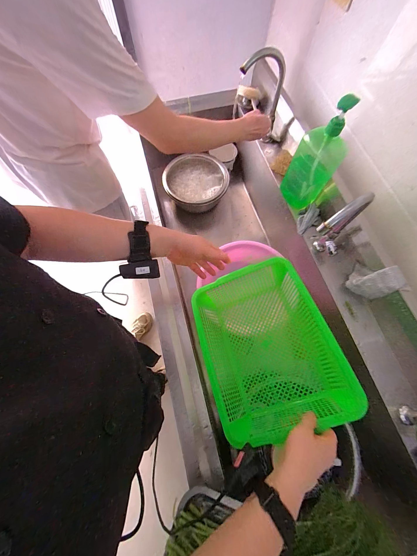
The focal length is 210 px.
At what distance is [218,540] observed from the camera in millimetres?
286

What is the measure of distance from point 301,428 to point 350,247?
47.9cm

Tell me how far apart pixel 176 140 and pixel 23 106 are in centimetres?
29.6

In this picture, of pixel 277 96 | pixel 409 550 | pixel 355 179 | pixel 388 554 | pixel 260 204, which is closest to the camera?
pixel 388 554

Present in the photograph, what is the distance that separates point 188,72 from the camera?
1.04 meters

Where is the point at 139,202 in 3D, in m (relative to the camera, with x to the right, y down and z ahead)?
(-0.282, -0.311, 0.874)

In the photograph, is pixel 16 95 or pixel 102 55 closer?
pixel 102 55

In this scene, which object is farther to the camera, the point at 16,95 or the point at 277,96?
the point at 277,96

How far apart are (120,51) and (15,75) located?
182 millimetres

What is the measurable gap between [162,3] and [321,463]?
53.20 inches

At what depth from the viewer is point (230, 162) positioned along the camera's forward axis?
93.1 cm

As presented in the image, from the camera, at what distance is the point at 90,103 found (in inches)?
15.56

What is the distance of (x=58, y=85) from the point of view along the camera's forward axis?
364 millimetres

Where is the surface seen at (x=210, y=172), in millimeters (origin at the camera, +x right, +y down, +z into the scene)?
(8, -446, 900)

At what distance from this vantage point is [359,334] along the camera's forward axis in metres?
0.56

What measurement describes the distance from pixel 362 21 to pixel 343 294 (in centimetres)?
76.3

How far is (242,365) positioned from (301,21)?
1.41 m

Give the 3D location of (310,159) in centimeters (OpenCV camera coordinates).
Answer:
(27.2, -31.7, 57.2)

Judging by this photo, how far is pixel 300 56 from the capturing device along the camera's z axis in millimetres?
795

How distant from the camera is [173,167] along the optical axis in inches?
34.63

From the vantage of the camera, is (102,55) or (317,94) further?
(317,94)

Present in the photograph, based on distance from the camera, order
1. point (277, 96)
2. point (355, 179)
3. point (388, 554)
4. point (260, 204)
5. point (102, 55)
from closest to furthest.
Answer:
1. point (102, 55)
2. point (388, 554)
3. point (277, 96)
4. point (355, 179)
5. point (260, 204)

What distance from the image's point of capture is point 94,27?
1.014 feet
